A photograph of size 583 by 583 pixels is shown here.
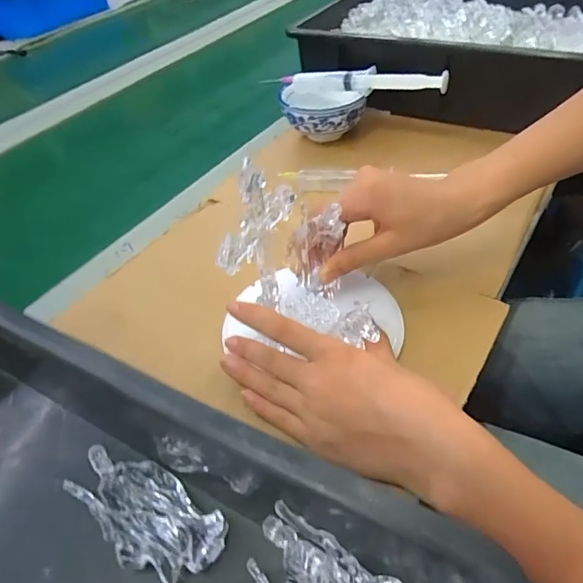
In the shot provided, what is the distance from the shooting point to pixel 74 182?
0.63m

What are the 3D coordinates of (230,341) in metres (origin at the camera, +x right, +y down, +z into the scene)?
(-0.044, 0.036, 0.333)

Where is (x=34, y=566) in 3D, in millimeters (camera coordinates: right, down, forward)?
(-139, 149, 254)

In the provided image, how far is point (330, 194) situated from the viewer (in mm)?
475

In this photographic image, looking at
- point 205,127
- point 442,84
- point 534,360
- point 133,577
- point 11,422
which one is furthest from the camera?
point 205,127

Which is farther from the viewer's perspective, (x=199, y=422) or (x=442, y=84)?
(x=442, y=84)

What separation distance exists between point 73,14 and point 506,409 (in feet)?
4.62

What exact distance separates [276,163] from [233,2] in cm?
95.2

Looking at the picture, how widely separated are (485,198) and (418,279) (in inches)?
3.28

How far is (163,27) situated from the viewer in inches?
44.42

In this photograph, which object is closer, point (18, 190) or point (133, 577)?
point (133, 577)

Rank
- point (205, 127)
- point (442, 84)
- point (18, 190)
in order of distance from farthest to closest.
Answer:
1. point (205, 127)
2. point (18, 190)
3. point (442, 84)

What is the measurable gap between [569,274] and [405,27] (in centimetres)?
77.5

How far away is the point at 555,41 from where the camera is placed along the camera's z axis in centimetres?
58.1

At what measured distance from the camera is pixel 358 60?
56.4cm

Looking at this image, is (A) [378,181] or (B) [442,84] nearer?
(A) [378,181]

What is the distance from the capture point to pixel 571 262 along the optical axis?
3.683 ft

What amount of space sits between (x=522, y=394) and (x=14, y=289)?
2.028 feet

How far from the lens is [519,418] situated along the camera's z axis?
1.423 ft

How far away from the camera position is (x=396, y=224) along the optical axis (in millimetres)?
326

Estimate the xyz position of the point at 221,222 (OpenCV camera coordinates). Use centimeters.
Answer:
(-6.8, -6.7, 45.3)

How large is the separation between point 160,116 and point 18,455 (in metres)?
0.53

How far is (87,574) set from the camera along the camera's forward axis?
0.802ft
